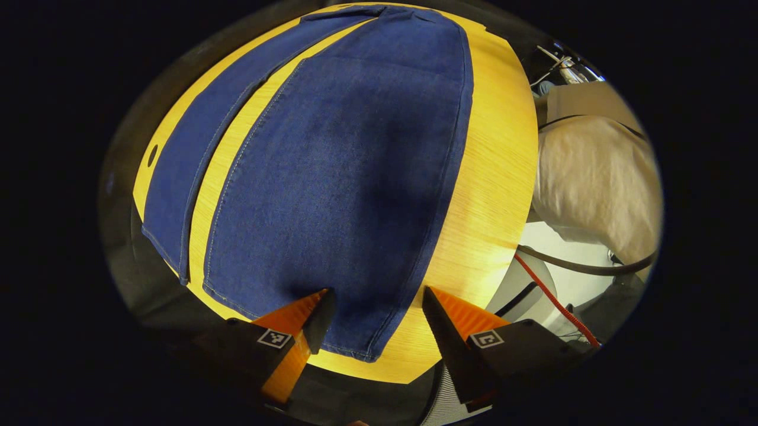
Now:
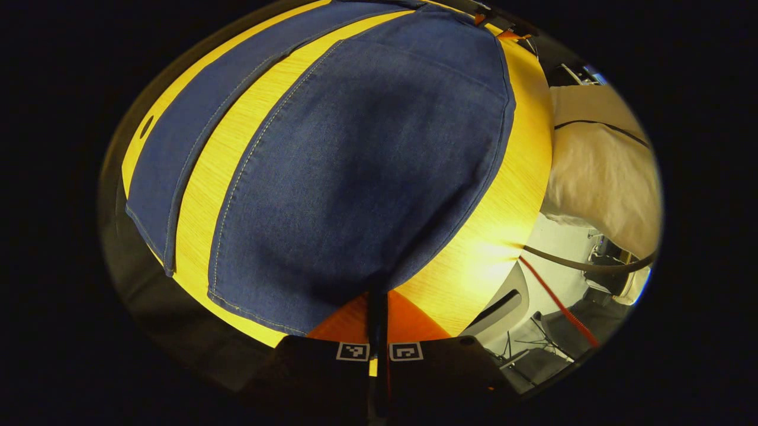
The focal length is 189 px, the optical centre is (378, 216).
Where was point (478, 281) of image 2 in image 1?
[475, 271]
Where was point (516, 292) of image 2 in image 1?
[535, 285]
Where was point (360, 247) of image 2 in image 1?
[338, 240]
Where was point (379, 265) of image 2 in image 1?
[358, 257]
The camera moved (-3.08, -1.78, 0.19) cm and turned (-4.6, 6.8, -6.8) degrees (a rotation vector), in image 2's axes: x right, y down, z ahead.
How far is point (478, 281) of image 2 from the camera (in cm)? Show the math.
Match in image 1: (475, 271)
Lens distortion: too large to triangulate
Depth by eye ≈ 13.3 cm
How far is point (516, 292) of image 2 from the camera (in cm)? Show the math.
Match in image 1: (535, 285)
Lens distortion: too large to triangulate
Depth by eye ≈ 23.5 cm
